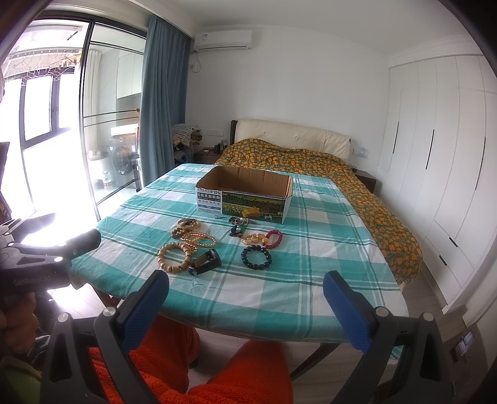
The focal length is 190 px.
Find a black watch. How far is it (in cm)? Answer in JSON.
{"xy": [205, 263], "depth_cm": 39.6}
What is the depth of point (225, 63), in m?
2.18
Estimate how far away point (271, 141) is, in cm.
248.1
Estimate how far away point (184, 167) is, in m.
1.03
